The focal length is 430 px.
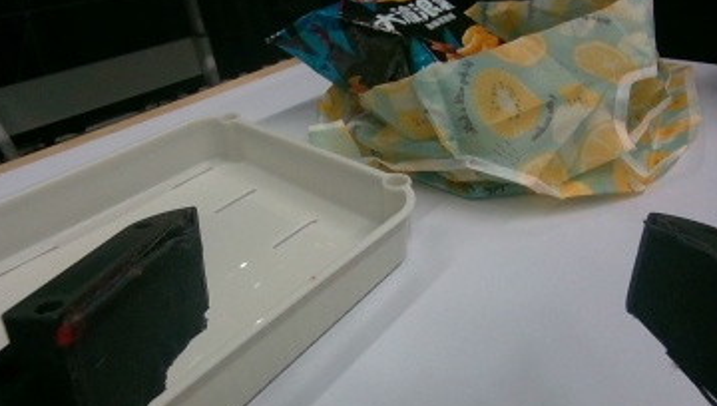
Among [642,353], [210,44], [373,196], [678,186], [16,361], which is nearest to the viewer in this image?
[16,361]

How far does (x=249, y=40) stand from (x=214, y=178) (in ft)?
5.777

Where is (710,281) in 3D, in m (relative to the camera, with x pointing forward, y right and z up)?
(0.067, 0.057, -0.013)

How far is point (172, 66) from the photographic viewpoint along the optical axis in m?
1.764

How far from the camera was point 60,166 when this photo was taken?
0.388 m

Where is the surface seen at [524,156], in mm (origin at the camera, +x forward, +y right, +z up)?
(263, 103, 29)

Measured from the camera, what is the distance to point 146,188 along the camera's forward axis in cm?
32.1

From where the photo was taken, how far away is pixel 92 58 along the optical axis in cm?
159.6

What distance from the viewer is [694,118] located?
326mm

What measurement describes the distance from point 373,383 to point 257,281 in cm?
9.1

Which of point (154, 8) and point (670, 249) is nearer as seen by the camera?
point (670, 249)

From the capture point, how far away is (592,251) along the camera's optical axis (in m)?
0.240

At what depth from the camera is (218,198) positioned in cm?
31.3

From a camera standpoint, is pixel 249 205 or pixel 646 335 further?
pixel 249 205

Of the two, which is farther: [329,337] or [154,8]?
[154,8]

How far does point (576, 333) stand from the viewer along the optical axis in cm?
19.7

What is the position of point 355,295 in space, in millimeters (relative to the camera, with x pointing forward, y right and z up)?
(217, -1, -47)

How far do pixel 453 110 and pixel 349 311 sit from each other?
0.133 meters

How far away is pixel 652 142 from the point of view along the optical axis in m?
0.314

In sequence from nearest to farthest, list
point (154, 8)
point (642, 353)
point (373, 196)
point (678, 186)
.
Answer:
1. point (642, 353)
2. point (373, 196)
3. point (678, 186)
4. point (154, 8)

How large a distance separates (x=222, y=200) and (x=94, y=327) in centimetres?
25.6

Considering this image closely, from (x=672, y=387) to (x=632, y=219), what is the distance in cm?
11.8

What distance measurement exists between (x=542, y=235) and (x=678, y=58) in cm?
41.9
